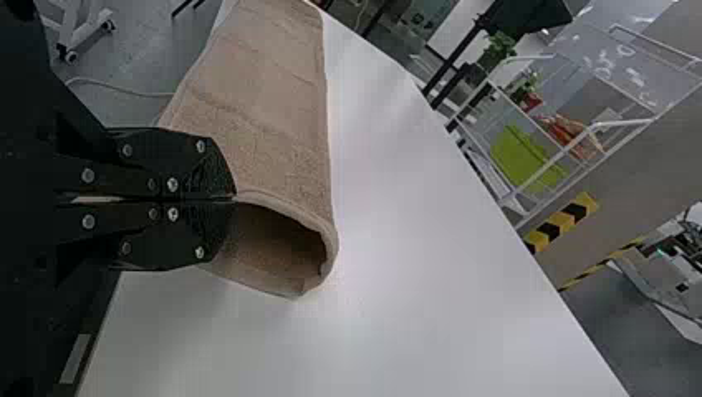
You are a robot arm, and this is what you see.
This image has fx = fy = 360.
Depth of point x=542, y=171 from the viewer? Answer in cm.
Around 163.0 centimetres

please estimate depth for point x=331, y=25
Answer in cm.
Around 100.1 centimetres

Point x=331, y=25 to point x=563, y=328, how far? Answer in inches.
Around 35.7 inches

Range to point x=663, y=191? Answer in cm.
Around 216.0 centimetres

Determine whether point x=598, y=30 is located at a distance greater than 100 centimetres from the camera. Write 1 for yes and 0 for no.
1

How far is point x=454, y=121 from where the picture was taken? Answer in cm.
Around 233.1 centimetres

